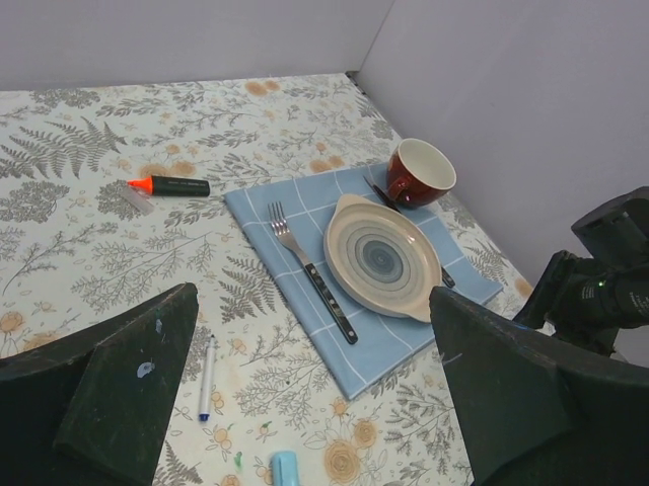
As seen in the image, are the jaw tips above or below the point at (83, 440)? Above.
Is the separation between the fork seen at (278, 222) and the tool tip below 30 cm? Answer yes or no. No.
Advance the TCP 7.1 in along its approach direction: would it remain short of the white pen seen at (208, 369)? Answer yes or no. No.
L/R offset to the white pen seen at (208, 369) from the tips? Left 10.9 cm.
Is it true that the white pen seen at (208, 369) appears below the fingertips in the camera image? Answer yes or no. Yes.
